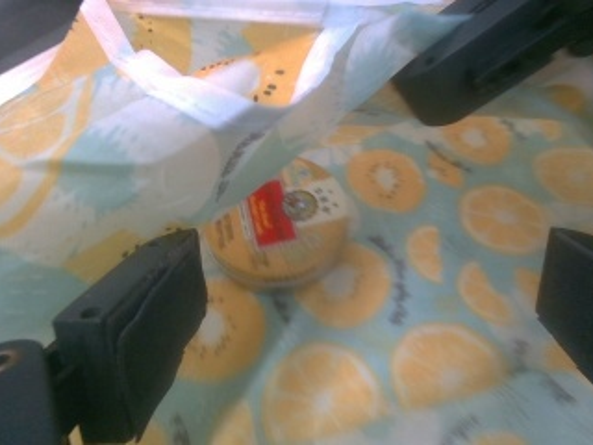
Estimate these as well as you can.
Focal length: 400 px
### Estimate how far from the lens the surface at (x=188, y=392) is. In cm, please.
16.6cm.

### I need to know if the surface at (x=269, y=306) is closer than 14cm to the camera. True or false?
False.

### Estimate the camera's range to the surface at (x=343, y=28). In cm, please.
10.3cm.

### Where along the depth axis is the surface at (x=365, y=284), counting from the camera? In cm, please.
19.2cm.

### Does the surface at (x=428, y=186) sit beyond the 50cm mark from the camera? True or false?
False.

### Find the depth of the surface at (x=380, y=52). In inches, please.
4.0in.

